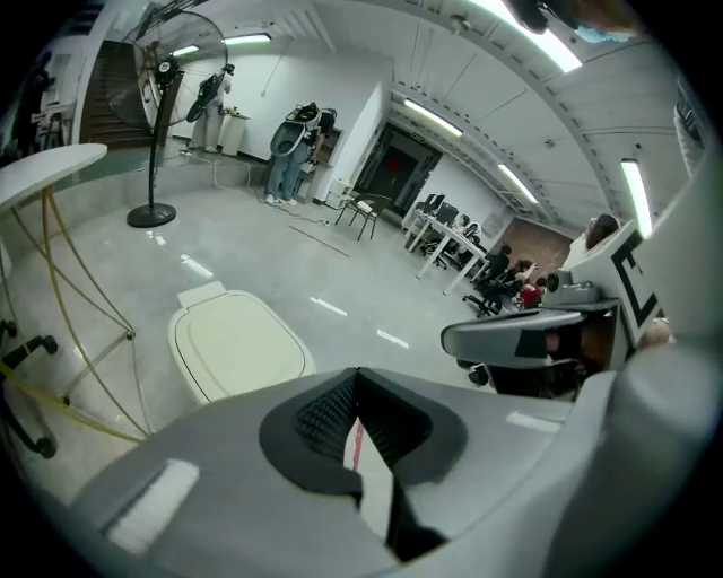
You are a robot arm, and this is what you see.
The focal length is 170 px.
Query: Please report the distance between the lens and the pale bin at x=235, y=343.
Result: ~0.259 metres
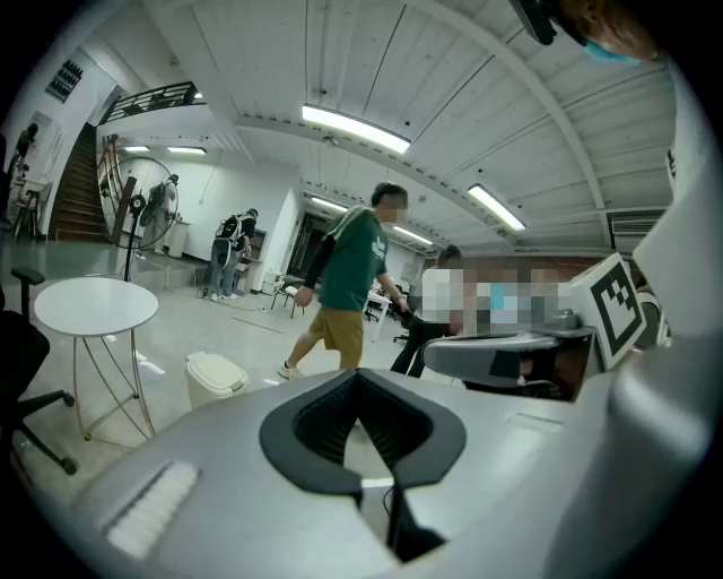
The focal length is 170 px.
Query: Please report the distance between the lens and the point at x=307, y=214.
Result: ~4.854 metres
